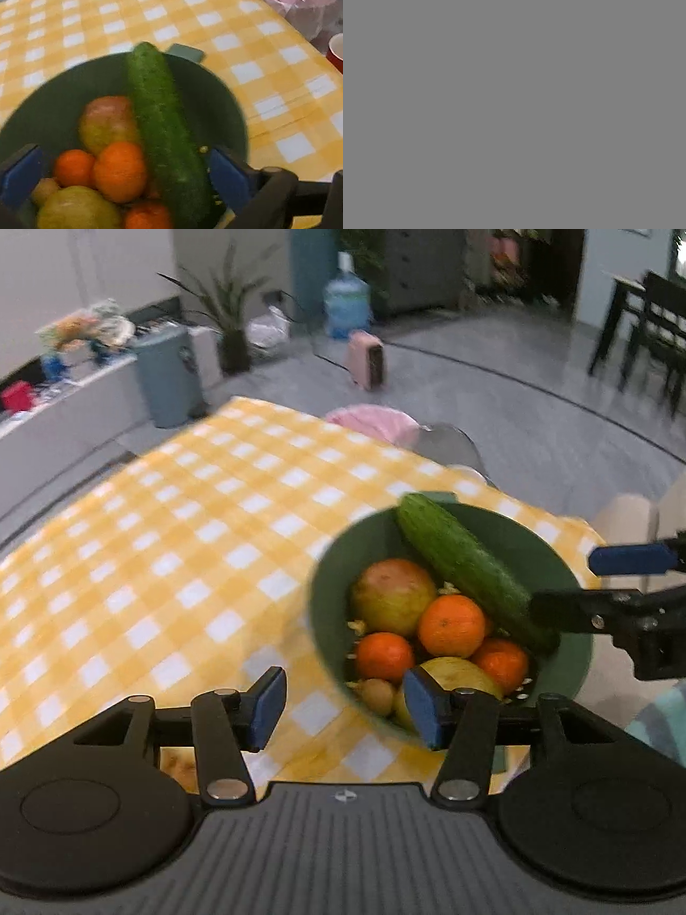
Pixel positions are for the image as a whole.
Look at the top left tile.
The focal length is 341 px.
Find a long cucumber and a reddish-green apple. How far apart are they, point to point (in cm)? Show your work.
Long cucumber: pixel (164, 128), depth ≈ 22.8 cm
Reddish-green apple: pixel (107, 122), depth ≈ 27.7 cm
Gap in the image plane ≈ 4.1 cm
Depth gap = 27.7 − 22.8 = 4.9 cm
Distance = √(gap in the image plane² + depth gap²) = √(4.1² + 4.9²) = 6.4 cm
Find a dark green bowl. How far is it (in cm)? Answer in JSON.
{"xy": [59, 100], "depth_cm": 30.6}
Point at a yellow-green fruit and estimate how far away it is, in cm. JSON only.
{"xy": [77, 212], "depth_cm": 21.8}
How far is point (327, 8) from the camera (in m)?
0.621
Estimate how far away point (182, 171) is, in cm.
21.1
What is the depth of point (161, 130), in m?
0.228
